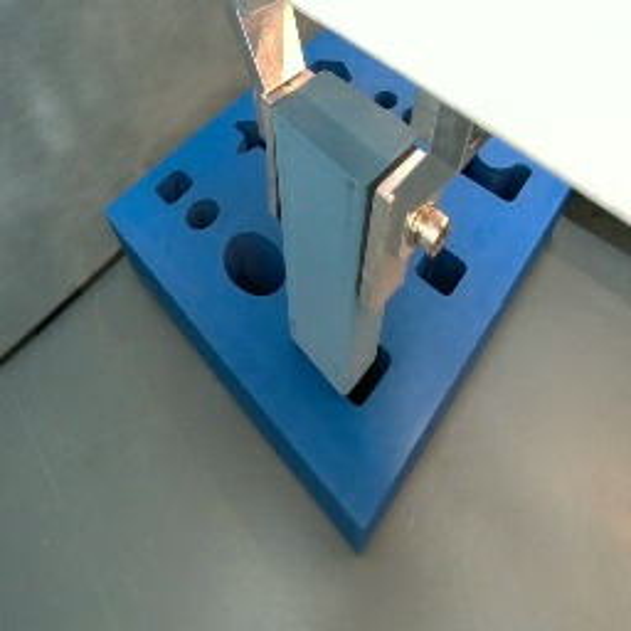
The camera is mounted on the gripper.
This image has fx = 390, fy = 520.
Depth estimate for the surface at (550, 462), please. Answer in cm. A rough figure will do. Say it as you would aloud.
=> twenty-one centimetres
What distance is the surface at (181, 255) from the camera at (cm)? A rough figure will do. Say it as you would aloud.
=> twenty-four centimetres
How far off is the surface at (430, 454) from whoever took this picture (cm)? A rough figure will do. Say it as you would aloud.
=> twenty-two centimetres
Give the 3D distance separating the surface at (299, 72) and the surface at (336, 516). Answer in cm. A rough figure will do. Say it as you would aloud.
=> fifteen centimetres
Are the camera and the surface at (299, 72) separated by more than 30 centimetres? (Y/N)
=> N
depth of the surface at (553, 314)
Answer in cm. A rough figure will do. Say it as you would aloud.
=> twenty-six centimetres
